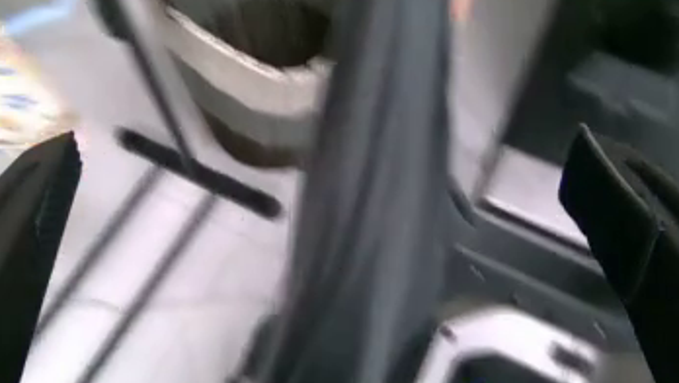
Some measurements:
Q: For this image, determine the depth of the spot at 159,319.
a) 112 cm b) 75 cm
A: a
Q: Looking at this photo, is the spot at 260,36 or the spot at 90,376 farther from where the picture was taken?
a) the spot at 90,376 b) the spot at 260,36
A: b
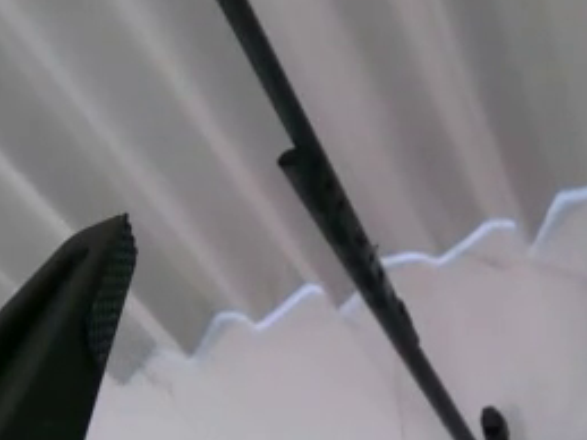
Q: For this image, determine the depth of the spot at 449,14.
a) 116 cm b) 217 cm c) 406 cm
A: a
Q: Looking at this photo, is the spot at 418,298 or the spot at 472,425 farther from where the picture was taken?
a) the spot at 418,298 b) the spot at 472,425
A: a
